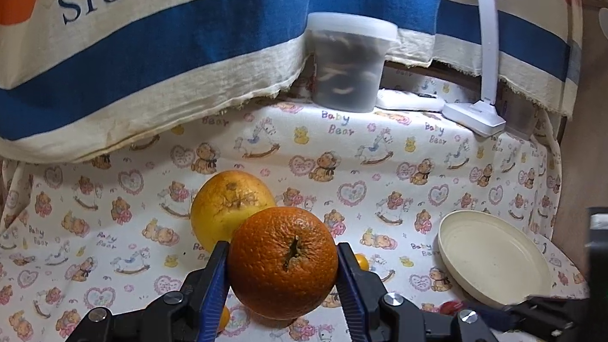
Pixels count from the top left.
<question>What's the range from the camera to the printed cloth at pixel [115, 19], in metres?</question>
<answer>0.169 metres.</answer>
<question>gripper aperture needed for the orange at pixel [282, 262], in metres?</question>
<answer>0.044 metres.</answer>
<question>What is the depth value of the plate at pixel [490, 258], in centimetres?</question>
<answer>26.0 centimetres.</answer>
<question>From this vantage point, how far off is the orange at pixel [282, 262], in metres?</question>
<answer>0.094 metres.</answer>
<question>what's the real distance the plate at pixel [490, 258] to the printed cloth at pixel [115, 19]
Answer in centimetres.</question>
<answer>50.4 centimetres.</answer>
